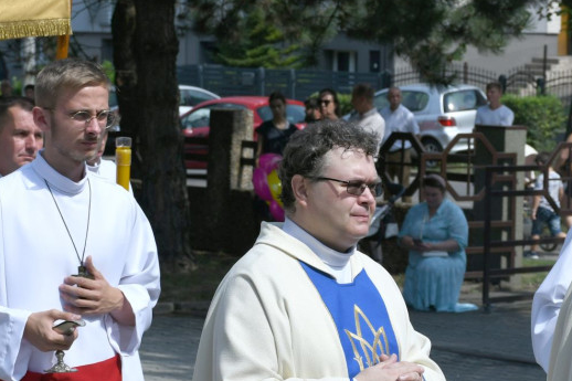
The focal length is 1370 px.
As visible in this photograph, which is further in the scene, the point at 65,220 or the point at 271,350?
the point at 65,220

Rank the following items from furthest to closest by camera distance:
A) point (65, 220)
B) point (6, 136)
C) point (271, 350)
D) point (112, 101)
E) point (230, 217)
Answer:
point (112, 101) > point (230, 217) > point (6, 136) > point (65, 220) > point (271, 350)

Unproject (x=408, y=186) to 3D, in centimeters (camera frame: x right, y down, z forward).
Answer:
(138, -5, 1543)

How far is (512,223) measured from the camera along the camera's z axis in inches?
582

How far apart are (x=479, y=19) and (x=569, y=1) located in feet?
7.28

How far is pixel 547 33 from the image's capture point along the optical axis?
44.7 meters

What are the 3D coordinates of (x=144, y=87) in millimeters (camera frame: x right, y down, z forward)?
(-1496, -1081, 14598)

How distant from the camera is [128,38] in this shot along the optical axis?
17958 millimetres

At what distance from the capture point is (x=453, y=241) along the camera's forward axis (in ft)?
42.8

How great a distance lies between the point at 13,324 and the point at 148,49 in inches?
409

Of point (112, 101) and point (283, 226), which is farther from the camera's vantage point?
point (112, 101)

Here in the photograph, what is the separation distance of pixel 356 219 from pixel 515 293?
1103cm

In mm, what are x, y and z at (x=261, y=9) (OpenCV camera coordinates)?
(-279, -2056, 15695)

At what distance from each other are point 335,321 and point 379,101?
27.2m

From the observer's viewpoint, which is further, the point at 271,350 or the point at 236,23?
the point at 236,23

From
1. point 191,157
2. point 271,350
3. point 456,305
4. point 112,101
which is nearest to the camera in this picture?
point 271,350

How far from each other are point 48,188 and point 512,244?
10.0 metres

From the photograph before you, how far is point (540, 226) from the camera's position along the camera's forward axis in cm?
1606

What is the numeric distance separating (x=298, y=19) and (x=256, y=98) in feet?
44.7

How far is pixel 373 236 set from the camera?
1440 centimetres

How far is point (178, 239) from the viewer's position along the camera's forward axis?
1499 centimetres

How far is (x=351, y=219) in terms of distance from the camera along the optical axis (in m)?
3.68

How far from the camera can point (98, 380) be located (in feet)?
14.5
